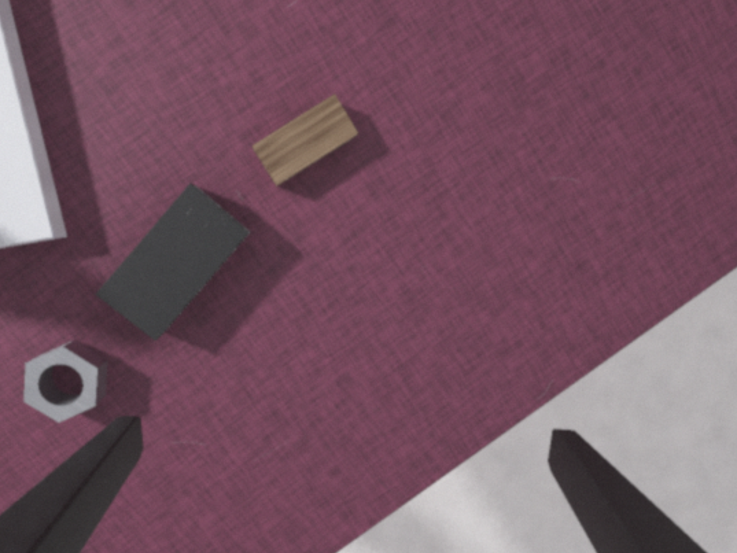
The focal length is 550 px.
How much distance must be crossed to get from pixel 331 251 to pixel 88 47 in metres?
0.180

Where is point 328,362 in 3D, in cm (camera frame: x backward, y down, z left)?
(-35.1, 5.5, 2.6)

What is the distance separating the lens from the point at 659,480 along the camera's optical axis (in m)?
1.389

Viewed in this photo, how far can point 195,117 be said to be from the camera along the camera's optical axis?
0.323m

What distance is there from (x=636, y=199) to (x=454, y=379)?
0.552 ft

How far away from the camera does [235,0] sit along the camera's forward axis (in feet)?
1.054

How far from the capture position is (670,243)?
0.384 m

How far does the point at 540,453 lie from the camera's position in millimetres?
1326

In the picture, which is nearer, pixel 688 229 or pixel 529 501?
pixel 688 229

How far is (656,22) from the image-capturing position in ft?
1.203

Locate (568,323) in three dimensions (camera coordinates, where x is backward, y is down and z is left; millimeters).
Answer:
(-377, 32, -133)

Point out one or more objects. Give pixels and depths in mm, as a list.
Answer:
- nut (51, 395): 312 mm
- block (305, 140): 319 mm

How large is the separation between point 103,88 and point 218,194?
0.086 metres

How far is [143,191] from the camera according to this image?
0.322 metres

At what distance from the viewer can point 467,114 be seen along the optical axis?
1.152ft

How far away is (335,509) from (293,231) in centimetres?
18.5
